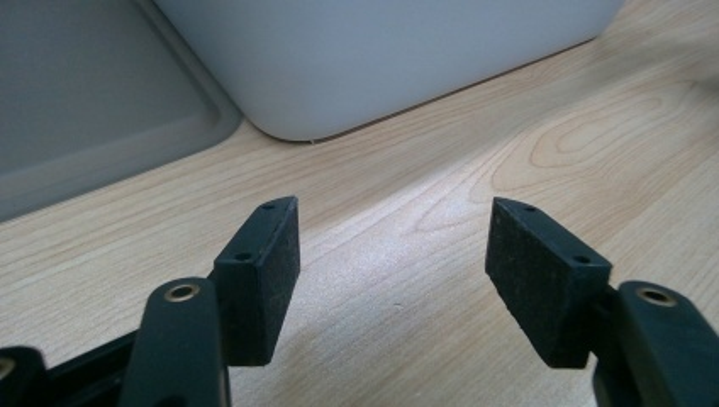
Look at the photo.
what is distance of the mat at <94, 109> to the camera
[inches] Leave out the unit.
6.8
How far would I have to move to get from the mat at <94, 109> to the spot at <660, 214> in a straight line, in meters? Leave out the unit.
0.265
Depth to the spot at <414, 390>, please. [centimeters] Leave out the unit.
10.7
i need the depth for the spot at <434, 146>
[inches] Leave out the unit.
7.1
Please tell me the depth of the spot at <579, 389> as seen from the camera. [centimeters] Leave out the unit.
11.2
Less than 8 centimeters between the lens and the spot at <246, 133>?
No.
